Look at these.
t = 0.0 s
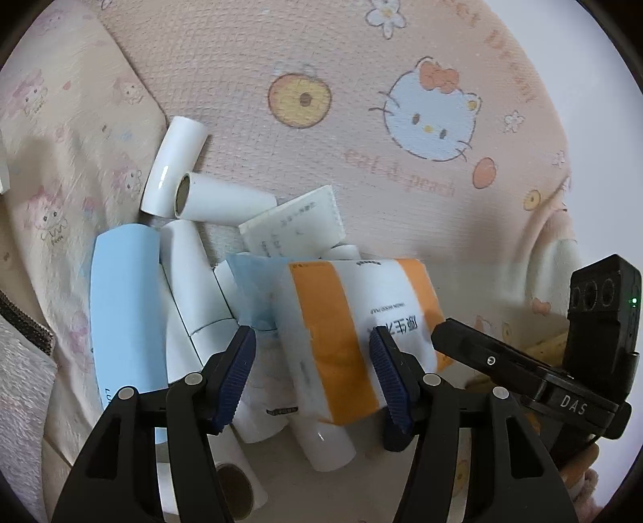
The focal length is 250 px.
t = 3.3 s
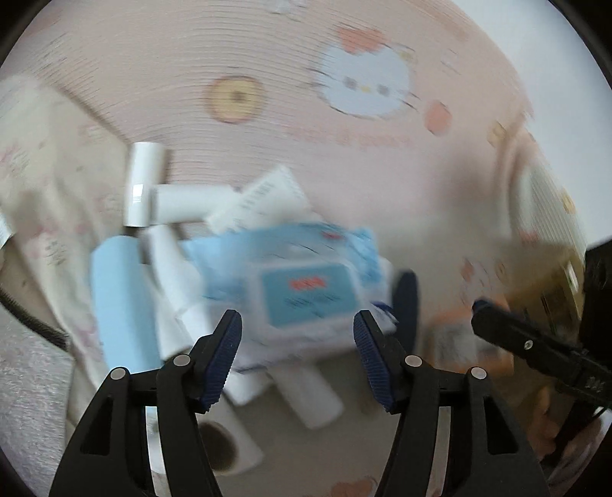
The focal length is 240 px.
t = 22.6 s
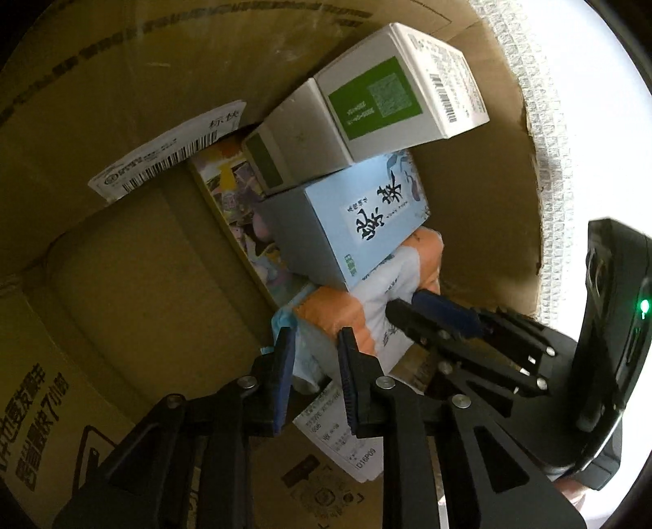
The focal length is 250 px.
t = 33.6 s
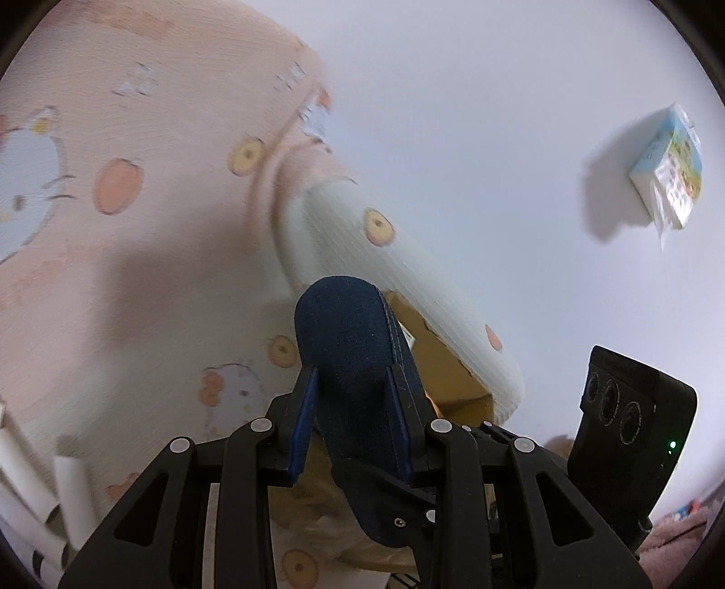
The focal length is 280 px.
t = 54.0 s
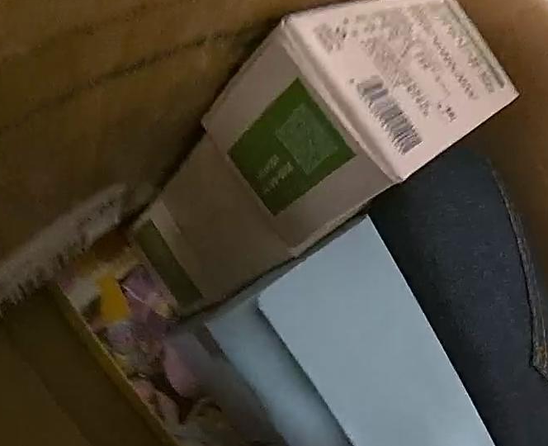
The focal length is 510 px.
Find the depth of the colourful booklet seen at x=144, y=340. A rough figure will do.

Around 20 centimeters.

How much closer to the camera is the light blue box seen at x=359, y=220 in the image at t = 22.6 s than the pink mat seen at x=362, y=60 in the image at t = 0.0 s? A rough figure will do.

5 centimeters.

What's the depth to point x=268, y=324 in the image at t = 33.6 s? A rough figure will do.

Around 45 centimeters.

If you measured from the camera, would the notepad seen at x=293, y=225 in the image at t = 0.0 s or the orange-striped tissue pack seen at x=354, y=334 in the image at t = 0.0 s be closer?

The orange-striped tissue pack.

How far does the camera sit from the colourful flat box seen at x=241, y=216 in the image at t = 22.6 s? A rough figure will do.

Around 18 centimeters.

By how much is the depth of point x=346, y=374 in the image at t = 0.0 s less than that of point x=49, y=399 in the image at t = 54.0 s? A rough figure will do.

6 centimeters.

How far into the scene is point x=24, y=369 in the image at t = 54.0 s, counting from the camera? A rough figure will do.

Around 18 centimeters.

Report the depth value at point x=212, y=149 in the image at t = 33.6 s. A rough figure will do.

Around 33 centimeters.

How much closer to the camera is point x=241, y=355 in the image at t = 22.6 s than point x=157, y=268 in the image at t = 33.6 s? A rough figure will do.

13 centimeters.

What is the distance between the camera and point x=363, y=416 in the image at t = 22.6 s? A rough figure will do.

Around 6 centimeters.

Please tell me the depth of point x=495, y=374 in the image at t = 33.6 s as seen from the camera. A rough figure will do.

Around 41 centimeters.

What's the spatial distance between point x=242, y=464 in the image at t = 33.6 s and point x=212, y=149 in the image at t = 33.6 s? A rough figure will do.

Around 43 centimeters.

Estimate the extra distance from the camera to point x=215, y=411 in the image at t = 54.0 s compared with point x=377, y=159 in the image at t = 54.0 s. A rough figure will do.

Around 8 centimeters.

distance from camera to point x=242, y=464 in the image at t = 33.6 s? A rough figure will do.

Around 6 centimeters.

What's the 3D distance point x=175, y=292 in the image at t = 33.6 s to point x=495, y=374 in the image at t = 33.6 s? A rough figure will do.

Around 52 centimeters.

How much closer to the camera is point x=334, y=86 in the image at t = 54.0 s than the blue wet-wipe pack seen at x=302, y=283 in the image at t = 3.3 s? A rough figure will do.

6 centimeters.

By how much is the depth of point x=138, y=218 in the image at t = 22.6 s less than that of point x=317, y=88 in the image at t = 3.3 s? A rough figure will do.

11 centimeters.

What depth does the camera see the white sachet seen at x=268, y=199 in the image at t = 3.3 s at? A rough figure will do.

Around 27 centimeters.

